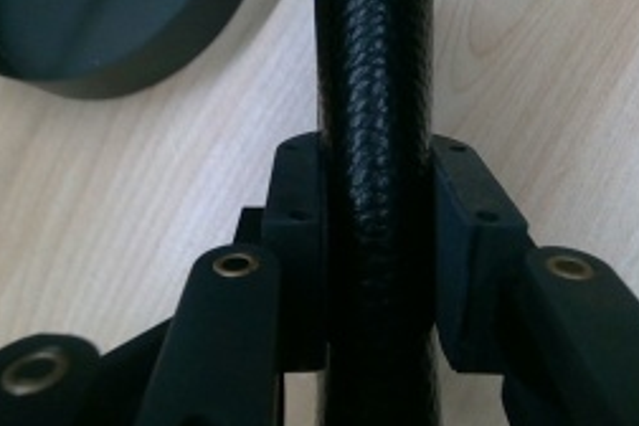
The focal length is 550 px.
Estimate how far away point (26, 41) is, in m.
0.255
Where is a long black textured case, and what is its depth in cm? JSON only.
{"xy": [371, 72], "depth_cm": 8.9}
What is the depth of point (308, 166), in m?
0.095
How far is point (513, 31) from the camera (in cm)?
19.5
